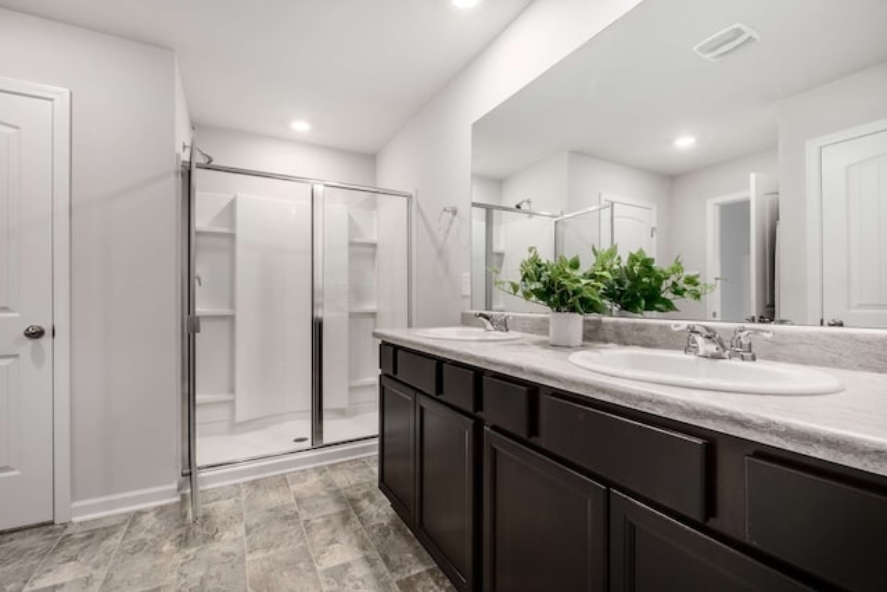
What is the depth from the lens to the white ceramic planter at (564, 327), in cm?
141.3
